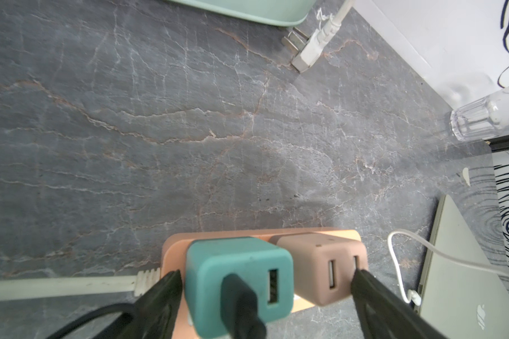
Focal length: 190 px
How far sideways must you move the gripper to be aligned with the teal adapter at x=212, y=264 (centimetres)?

2.0 centimetres left.

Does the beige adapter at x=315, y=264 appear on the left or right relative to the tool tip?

Right.

